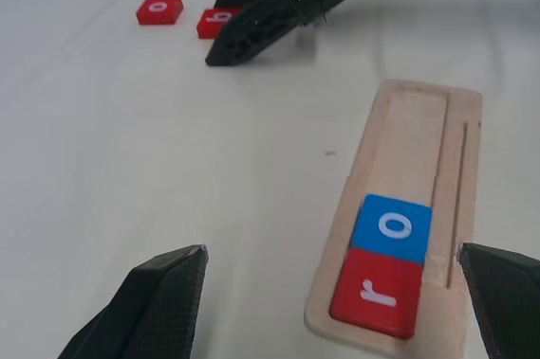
From where the picture was taken, the wooden tray seen at x=418, y=150 is about 19 cm away.
From the image, the width of the wooden tray seen at x=418, y=150 is estimated at 6 cm.
